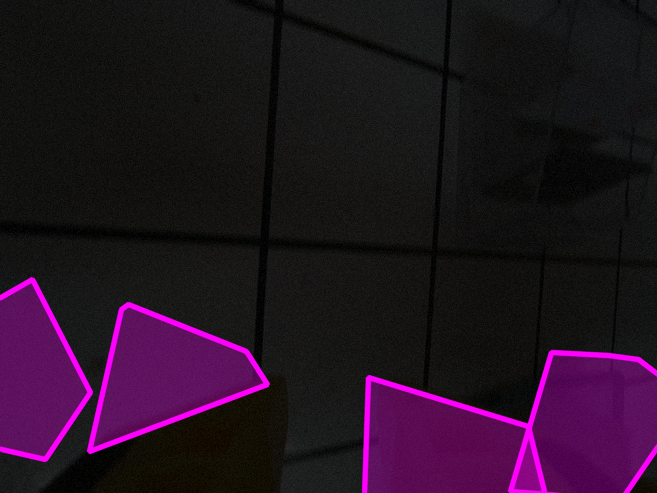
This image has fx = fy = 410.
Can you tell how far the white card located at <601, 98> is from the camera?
207 millimetres
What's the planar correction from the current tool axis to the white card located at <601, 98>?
Right: 139 millimetres / up: 50 millimetres
